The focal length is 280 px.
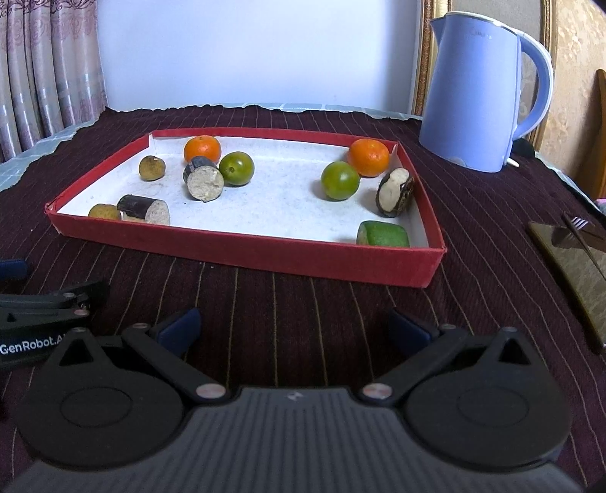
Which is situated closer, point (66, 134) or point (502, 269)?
point (502, 269)

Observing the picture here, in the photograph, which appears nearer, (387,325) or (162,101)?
(387,325)

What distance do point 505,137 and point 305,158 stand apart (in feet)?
0.981

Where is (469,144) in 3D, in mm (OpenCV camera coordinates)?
(231, -140, 326)

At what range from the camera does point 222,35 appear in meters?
0.682

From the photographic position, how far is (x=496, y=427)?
38 millimetres

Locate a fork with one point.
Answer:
(579, 223)

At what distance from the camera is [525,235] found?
0.218 meters

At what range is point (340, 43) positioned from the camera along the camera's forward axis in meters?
0.648

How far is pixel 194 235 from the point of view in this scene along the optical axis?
0.159 m

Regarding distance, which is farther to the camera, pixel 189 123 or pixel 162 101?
pixel 162 101

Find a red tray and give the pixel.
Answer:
[242,249]

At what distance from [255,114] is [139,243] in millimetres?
383

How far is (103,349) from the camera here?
0.222ft

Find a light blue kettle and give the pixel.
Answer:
(482, 93)

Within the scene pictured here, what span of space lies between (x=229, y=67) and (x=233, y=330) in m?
0.884

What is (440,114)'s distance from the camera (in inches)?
13.33

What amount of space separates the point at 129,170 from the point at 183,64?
741 millimetres

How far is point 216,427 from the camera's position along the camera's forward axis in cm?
4.5

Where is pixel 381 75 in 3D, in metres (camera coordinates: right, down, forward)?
(0.229, -0.485, 0.684)
